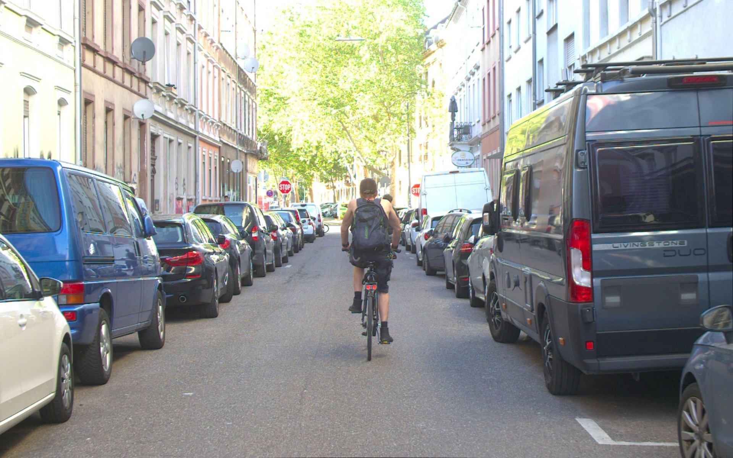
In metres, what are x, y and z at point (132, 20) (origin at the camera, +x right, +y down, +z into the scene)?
(-6.17, -5.39, 34.77)

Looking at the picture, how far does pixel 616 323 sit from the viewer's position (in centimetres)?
935

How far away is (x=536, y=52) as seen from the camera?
43703mm

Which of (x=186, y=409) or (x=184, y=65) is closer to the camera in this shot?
(x=186, y=409)

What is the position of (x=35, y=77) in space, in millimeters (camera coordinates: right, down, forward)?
(-6198, -2751, 24658)

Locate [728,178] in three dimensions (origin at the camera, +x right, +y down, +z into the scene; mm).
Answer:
(2610, -325, 9360)

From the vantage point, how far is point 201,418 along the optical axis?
31.0 feet

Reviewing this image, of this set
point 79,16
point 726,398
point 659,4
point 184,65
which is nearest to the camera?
point 726,398

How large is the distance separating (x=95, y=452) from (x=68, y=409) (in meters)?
0.89

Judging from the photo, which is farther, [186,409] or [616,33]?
[616,33]

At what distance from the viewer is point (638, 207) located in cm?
936

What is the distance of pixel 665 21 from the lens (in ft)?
79.1

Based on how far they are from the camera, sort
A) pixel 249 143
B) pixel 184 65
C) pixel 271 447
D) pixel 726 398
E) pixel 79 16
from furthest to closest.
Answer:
pixel 249 143, pixel 184 65, pixel 79 16, pixel 271 447, pixel 726 398

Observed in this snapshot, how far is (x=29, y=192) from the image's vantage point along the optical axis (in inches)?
424

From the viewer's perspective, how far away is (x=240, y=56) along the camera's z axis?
6327 centimetres

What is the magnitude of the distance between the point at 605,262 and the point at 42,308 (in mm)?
3925

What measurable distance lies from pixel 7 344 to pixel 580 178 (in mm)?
4239

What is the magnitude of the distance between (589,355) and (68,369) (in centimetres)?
366

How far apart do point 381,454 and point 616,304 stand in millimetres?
2323

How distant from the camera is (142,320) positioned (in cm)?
1275

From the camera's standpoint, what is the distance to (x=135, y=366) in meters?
12.8

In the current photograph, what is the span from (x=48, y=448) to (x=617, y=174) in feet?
14.3

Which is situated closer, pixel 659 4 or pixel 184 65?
pixel 659 4
